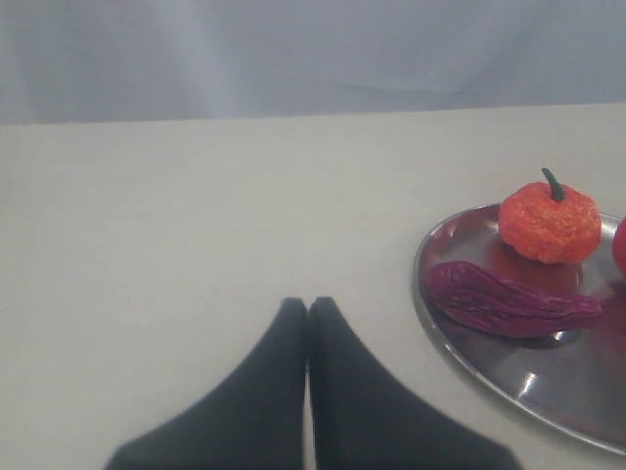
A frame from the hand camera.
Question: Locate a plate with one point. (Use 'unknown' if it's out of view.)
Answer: (489, 376)

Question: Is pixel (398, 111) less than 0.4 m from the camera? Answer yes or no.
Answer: no

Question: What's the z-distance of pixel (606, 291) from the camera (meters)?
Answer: 0.384 m

